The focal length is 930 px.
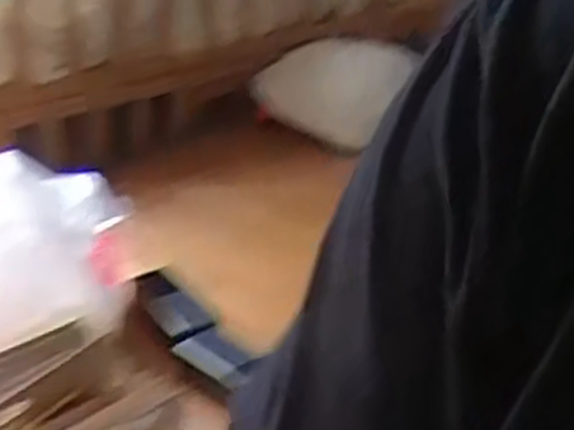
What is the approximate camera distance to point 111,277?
1041 millimetres

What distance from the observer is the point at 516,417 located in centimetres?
24.4

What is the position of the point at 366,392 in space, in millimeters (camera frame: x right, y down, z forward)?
(25, 56, 296)

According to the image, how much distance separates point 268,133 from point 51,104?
0.33m

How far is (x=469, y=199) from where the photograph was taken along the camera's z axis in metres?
0.25

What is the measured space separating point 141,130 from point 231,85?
18.6cm

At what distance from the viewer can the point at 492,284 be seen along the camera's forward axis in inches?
9.49

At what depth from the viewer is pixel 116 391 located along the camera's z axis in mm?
695

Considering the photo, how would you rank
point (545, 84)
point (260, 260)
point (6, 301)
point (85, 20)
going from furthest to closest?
1. point (85, 20)
2. point (260, 260)
3. point (6, 301)
4. point (545, 84)

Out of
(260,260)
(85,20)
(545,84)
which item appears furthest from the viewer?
(85,20)

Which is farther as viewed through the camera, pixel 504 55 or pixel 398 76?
pixel 398 76

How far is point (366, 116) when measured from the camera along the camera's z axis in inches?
69.28

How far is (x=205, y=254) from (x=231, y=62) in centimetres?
55.2

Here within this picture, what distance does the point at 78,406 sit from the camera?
0.67 m

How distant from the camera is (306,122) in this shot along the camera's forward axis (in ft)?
5.86

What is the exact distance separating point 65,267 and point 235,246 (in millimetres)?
246

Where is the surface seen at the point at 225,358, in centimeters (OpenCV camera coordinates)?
(-6.2, 14.4, 94.3)

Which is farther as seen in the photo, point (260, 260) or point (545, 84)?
point (260, 260)

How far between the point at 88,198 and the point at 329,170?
460mm

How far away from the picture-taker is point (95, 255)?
102.6cm

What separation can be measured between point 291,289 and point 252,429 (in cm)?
83.7

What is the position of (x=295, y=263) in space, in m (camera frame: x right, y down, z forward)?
(0.011, 0.063, 1.224)

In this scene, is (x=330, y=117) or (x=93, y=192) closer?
(x=93, y=192)
